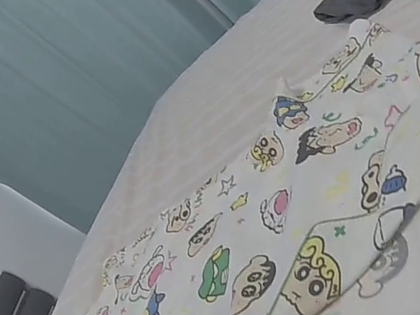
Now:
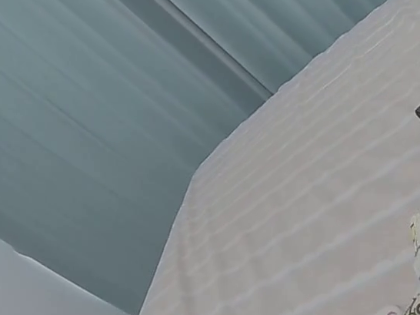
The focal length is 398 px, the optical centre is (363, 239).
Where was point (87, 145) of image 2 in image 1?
[62, 73]
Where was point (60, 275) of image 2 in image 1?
[34, 202]
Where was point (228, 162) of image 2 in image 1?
[186, 83]
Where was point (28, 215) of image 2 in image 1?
[6, 142]
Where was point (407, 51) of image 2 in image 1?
out of view
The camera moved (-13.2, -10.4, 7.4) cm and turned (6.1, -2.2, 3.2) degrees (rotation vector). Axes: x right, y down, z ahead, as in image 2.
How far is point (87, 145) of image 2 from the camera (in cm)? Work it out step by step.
Same point in image 1: (62, 73)
Lens distortion: too large to triangulate
Depth ≈ 149.9 cm
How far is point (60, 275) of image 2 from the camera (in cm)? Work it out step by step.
Same point in image 1: (34, 202)
Lens distortion: too large to triangulate
Depth ≈ 192.0 cm
